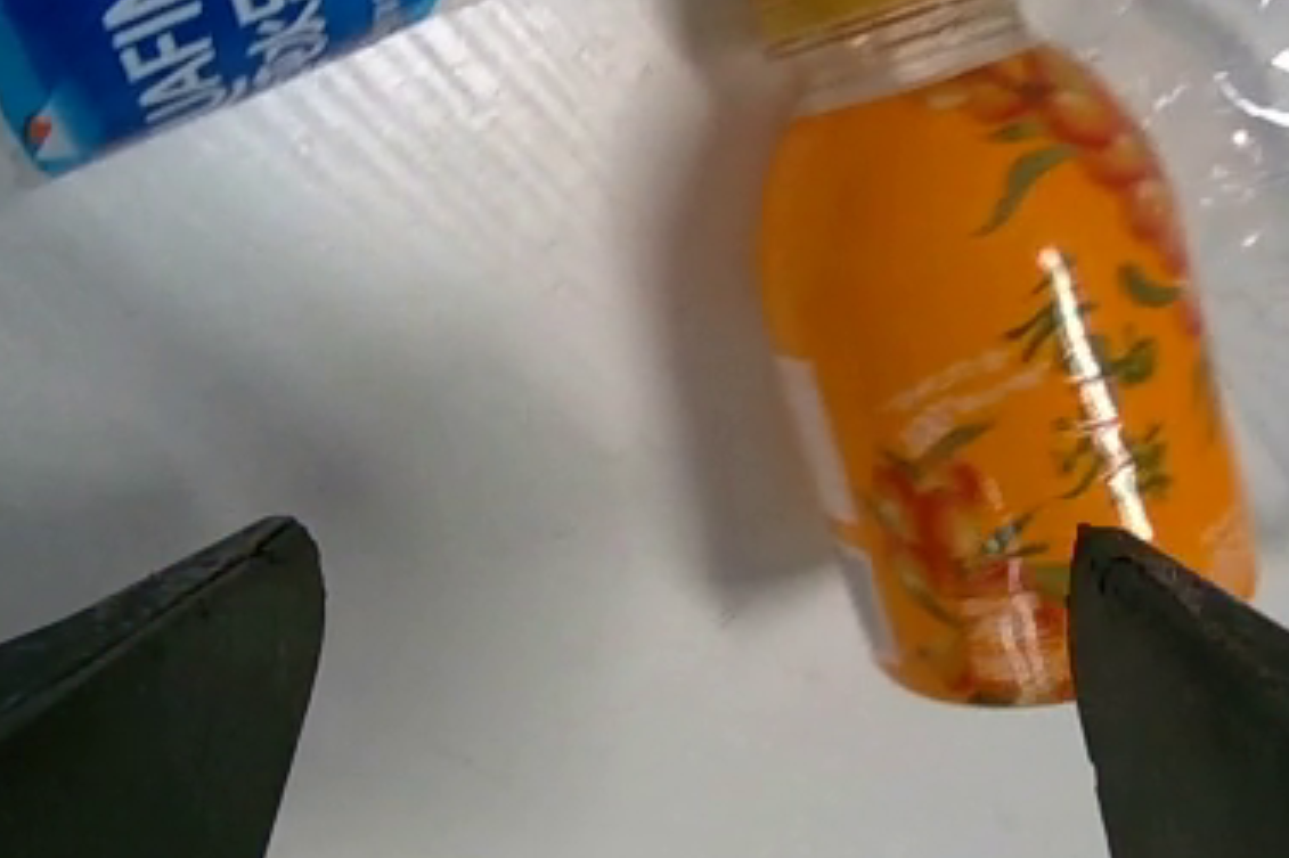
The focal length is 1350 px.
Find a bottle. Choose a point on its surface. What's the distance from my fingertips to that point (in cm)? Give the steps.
Where the fingertips would meet: at (688, 553), depth ≈ 14.9 cm
Bottle: at (972, 261), depth ≈ 17.4 cm
Forward = object depth - fingertip depth = 17.4 - 14.9 = 2.5 cm
Right of the fingertips ≈ 3.6 cm
Down from the fingertips ≈ -3.5 cm
Distance = sqrt(forward^2 + right^2 + down^2) = sqrt(2.5^2 + 3.6^2 + (-3.5)^2) = 5.6 cm
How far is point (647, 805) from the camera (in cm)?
24.7
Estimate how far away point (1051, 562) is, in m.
0.18
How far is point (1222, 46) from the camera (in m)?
0.27
